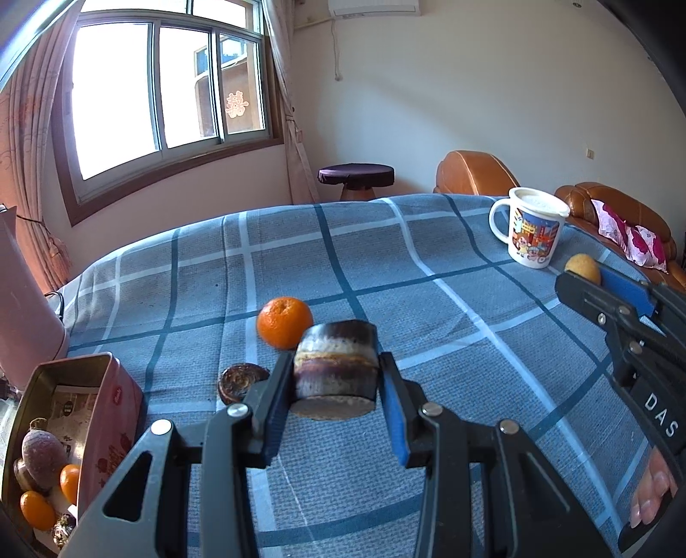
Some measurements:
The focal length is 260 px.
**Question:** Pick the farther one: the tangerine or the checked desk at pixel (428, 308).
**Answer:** the checked desk

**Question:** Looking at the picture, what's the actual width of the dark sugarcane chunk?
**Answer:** roughly 35mm

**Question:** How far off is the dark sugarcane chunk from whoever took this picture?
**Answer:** roughly 96mm

